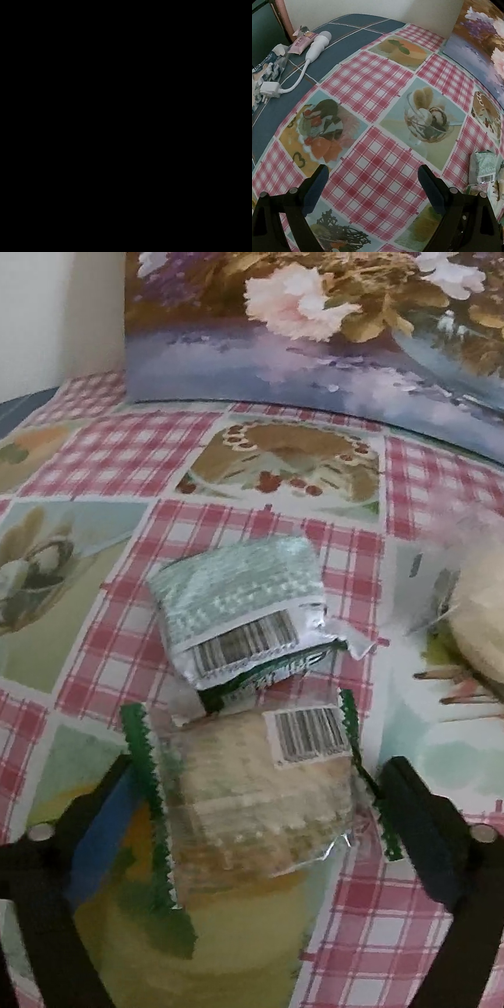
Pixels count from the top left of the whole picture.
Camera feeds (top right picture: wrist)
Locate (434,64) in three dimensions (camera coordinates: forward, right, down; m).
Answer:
(0.215, 0.125, -0.136)

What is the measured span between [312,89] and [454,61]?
338 millimetres

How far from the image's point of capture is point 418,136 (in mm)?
160

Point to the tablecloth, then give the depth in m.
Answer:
(373, 77), 0.193 m

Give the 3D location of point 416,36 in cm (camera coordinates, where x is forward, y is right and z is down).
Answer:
(26.0, 11.5, -26.1)

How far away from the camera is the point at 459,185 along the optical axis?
13.4 cm

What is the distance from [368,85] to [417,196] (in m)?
0.181

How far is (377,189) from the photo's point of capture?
0.135 meters

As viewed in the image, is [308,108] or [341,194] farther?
[308,108]

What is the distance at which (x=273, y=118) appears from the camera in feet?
0.542

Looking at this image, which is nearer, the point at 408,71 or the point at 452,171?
the point at 452,171

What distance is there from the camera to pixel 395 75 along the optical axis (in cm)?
19.7

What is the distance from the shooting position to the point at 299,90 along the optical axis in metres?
0.186

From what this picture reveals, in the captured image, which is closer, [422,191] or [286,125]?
[422,191]

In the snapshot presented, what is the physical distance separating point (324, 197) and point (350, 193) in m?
0.038

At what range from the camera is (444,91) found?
0.188 metres

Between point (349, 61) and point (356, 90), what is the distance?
0.081m

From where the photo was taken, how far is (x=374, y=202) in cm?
12.8
